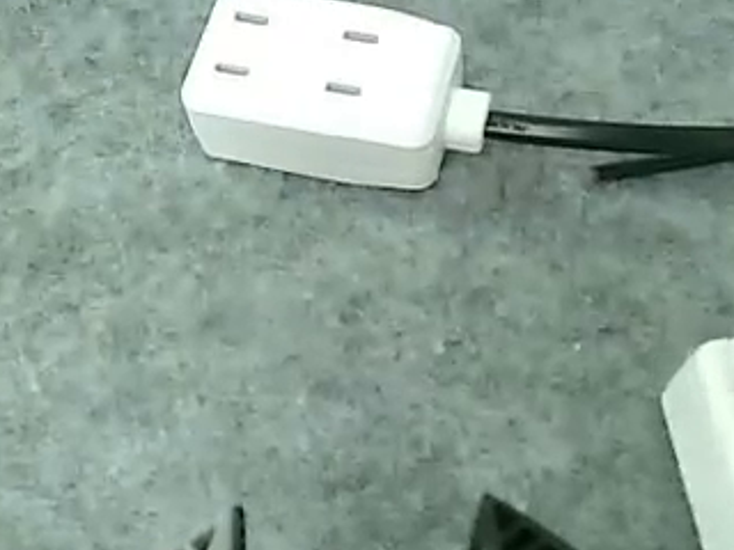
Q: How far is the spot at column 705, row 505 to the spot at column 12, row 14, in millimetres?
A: 175
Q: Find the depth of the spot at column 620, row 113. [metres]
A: 0.215
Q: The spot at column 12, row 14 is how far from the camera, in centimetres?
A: 23.2
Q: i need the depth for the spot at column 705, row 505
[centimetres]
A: 16.5
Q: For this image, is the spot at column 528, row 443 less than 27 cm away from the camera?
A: Yes
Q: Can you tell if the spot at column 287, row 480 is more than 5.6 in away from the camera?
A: Yes
